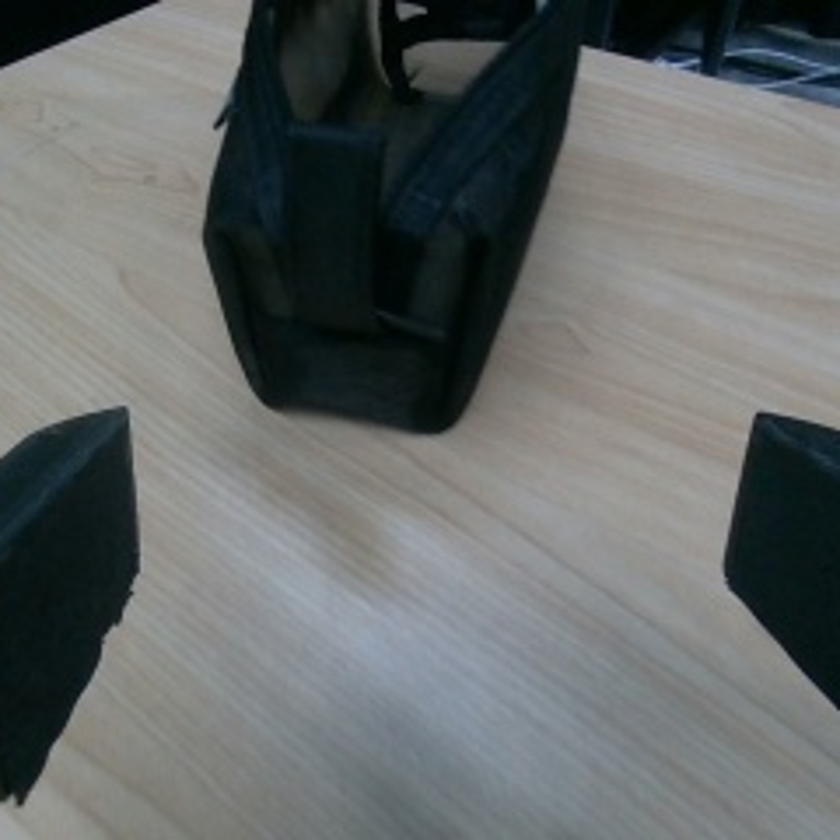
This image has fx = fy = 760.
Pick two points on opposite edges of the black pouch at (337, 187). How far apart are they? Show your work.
Physical size ~ 7.2 cm
Endpoints: (219, 166), (532, 223)
Size in the image = sqrt((532 - 219)**2 + (223 - 166)**2) = 318 px
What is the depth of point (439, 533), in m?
0.18
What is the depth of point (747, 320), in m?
0.22
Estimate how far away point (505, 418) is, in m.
0.20
